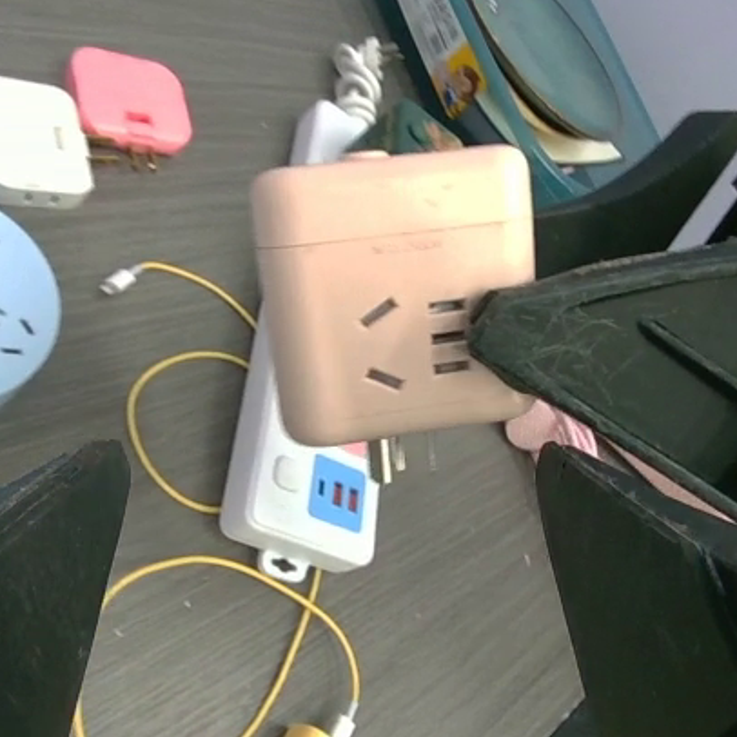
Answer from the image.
How far into the scene is the small white adapter at pixel x=28, y=153, counting from the camera (m)? Format: JSON
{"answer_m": 0.346}
How far into the scene is the pink adapter at pixel x=133, y=104, counting from the camera (m)? Format: JSON
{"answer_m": 0.397}
How far into the scene is the white power strip at pixel x=298, y=501, counting from the camera (m)? Format: JSON
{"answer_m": 0.346}
How wide should I open the fingers to get around the pink adapter at pixel x=133, y=104 (m)? Format: JSON
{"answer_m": 0.067}
